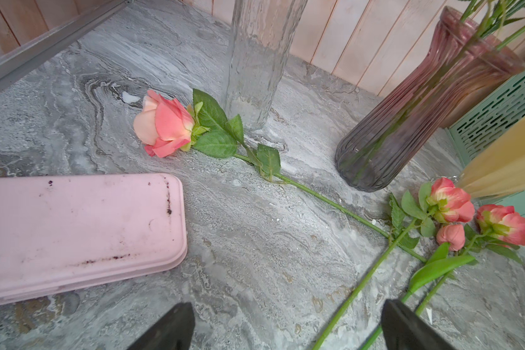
Taking image rows numbered from the top, is the row of the marble minus the row of the large rose at pixel (163, 123) positive or negative?
positive
If a push sent the large rose at pixel (163, 123) sliding toward the marble, which direction would it head from the camera's viewpoint, left or right?
right
Should a planner that only sees the right half of the picture be able to grasp the large rose at pixel (163, 123)?
no
